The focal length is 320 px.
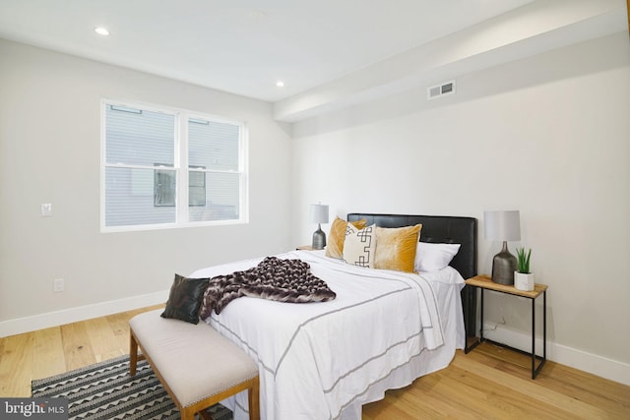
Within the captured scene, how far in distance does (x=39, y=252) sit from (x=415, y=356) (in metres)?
3.61

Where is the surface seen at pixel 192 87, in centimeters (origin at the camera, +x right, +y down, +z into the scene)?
(-158, -159, 414)

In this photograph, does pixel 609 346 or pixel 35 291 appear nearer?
pixel 609 346

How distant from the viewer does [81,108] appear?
3379mm

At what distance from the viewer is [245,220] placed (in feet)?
15.7

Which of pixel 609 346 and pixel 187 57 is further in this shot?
pixel 187 57

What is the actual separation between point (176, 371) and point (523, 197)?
2.88m

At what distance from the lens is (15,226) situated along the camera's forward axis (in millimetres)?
3053

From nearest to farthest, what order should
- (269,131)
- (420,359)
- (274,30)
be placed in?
(420,359), (274,30), (269,131)

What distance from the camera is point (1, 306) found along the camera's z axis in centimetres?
302

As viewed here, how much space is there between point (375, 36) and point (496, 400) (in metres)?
2.98

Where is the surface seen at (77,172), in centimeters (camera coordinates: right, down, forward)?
(-249, -39, 337)

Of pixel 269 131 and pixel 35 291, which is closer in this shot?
pixel 35 291

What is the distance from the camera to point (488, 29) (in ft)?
8.48

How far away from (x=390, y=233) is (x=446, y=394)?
1308 millimetres

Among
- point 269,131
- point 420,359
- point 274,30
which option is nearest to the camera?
point 420,359

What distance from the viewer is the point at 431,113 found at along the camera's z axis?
3.38 m

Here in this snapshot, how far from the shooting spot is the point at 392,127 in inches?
148

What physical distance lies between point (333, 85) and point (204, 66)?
58.9 inches

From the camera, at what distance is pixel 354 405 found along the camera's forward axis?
1.81 m

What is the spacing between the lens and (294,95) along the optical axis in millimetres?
4512

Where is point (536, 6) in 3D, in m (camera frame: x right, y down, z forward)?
(1.62, -1.49, 2.34)

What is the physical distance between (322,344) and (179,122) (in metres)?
3.54
